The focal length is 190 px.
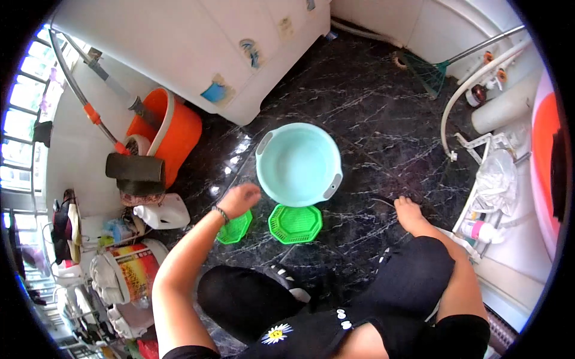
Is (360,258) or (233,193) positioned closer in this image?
(233,193)

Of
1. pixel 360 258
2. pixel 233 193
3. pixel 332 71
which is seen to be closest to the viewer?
pixel 233 193

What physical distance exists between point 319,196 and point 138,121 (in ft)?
2.803

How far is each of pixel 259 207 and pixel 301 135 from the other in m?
0.309

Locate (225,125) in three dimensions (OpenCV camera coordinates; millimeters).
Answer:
(-257, -216, 756)

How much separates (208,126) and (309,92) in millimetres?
462

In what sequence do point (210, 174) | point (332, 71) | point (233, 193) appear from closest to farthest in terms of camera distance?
point (233, 193)
point (332, 71)
point (210, 174)

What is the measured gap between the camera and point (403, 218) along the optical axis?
1.564 ft

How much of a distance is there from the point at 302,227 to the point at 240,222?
9.55 inches

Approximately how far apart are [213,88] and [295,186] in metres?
0.367

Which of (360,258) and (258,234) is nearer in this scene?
(360,258)

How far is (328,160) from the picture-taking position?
0.537 metres

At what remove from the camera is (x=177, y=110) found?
2.004 feet

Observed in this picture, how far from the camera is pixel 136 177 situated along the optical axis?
21.62 inches

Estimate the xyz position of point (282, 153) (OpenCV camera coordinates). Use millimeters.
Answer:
(-8, -66, 572)

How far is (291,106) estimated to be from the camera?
683 mm

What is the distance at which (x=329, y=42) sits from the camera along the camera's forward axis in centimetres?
67.2

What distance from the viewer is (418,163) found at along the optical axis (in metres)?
0.547

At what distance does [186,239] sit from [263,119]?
0.540m

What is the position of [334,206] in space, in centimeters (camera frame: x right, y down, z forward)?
(17.0, 10.8, 61.4)

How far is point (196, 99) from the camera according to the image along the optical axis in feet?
1.372

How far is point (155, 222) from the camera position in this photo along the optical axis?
564 mm

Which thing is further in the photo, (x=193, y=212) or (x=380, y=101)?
(x=193, y=212)
